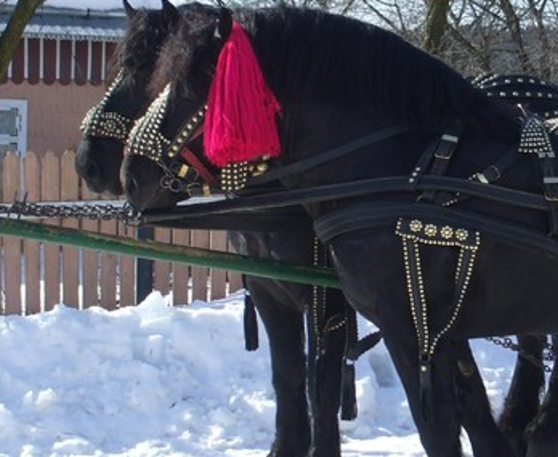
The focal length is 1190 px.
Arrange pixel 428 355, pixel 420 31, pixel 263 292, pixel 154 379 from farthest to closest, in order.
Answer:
pixel 420 31
pixel 154 379
pixel 263 292
pixel 428 355

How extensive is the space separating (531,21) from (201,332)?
687 centimetres

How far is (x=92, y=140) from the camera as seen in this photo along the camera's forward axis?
436 cm

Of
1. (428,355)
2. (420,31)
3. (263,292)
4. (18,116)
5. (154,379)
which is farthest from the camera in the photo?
(18,116)

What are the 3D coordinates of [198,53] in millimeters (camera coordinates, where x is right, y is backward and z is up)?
(-277, -4156, 602)

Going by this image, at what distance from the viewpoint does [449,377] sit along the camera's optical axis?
410 centimetres

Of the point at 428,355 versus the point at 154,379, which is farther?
the point at 154,379

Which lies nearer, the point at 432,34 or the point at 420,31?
the point at 432,34

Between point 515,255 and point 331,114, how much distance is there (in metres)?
0.81

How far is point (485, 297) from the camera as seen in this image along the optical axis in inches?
161

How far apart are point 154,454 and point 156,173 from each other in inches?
88.9

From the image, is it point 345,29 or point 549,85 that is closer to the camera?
point 345,29

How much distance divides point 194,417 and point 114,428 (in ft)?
1.44

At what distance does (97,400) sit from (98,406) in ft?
0.18

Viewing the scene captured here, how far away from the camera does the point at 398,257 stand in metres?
3.99

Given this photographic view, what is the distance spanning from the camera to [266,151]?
13.3 feet

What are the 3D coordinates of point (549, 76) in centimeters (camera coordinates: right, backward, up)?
(285, -1245, 161)

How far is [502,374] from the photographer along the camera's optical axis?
23.7 ft

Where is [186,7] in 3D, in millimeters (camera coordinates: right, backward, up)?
(-332, -4381, 802)

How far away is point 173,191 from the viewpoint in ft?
13.9

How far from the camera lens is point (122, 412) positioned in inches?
258

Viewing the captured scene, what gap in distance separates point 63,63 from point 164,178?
46.5 ft

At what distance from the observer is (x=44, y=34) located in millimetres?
17099
